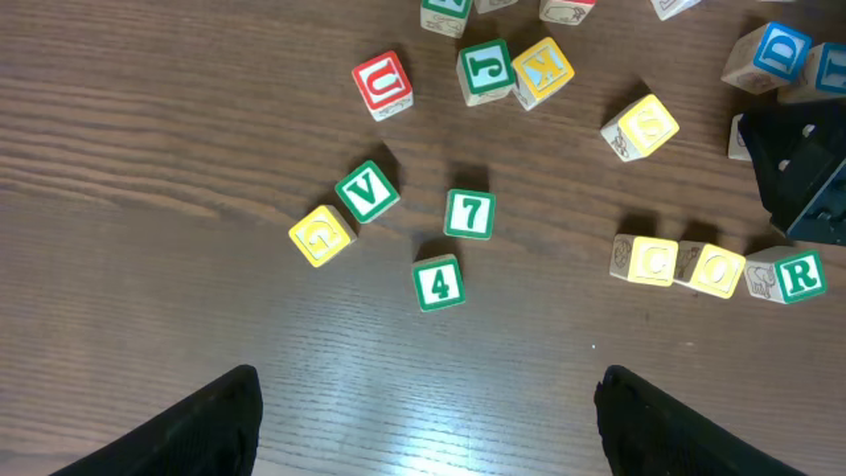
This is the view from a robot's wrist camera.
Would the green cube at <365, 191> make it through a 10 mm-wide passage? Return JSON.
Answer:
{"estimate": false}
